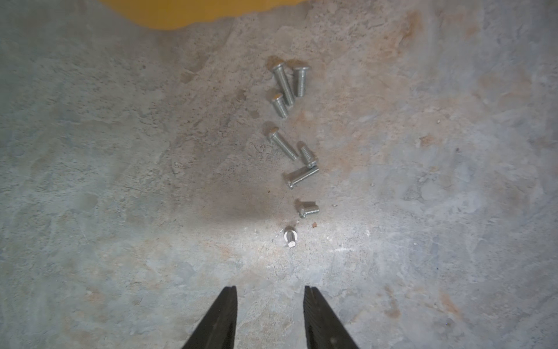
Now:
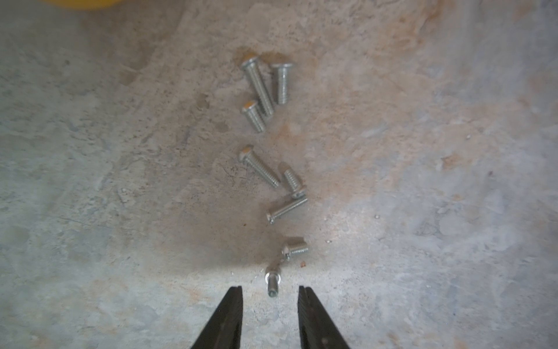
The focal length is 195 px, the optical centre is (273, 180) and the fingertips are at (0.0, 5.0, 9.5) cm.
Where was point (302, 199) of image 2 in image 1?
[314, 169]
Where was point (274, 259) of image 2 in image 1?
[291, 220]
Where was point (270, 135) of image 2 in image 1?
[290, 120]
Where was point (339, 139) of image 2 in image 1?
[342, 123]
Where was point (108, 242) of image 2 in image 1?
[160, 207]
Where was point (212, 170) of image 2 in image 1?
[246, 147]
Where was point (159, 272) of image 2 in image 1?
[199, 232]
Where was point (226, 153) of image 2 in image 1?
[257, 134]
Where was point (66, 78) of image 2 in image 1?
[141, 78]
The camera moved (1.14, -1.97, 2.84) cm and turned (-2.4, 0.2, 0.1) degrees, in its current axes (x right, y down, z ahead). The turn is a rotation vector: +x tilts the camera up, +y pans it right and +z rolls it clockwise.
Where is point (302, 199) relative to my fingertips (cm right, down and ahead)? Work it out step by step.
Same point in image 1: (314, 169)
Lens distortion: small
Corrected for the turn = (314, 169) rotated by (2.4, -0.2, -0.1) degrees = (313, 161)
Shift in y = 161 − 199 = -38 px
Pixels from centre = 161 − 180 = -19 px
Depth = (focal length × move down − pixels from centre × move ahead) ÷ shift = (195 × (-1.97) − (-19) × 2.84) ÷ (-38) = (-384.15 − (-53.96)) ÷ (-38) = -330.19 ÷ (-38) = 8.7 cm
Right of the camera = (x − centre x) × depth ÷ focal length = (302 − 273) × 8.7 ÷ 195 = 1.3 cm
Down from the camera = (y − centre y) × depth ÷ focal length = (199 − 180) × 8.7 ÷ 195 = 0.8 cm
From the fingertips = (right, down, depth) − fingertips = (1.3, 0.8, 8.7) − (0.0, 5.0, 9.5) = (1.3, -4.2, -0.8) cm
Between the fingers? no
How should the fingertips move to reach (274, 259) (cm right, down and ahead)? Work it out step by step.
Same point in image 1: (291, 220)
Lens distortion: small
Corrected for the turn = (291, 220) rotated by (2.4, -0.2, -0.1) degrees = (290, 212)
Shift in y = 212 − 259 = -47 px
Pixels from centre = 212 − 180 = 32 px
Depth = (focal length × move down − pixels from centre × move ahead) ÷ shift = (195 × (-1.97) − 32 × 2.84) ÷ (-47) = (-384.15 − 90.88) ÷ (-47) = -475.03 ÷ (-47) = 10.1 cm
Right of the camera ≈ 0.1 cm
Down from the camera ≈ 3.8 cm
From the fingertips = (right, down, depth) − fingertips = (0.1, 3.8, 10.1) − (0.0, 5.0, 9.5) = (0.1, -1.2, 0.6) cm
Between the fingers? maybe
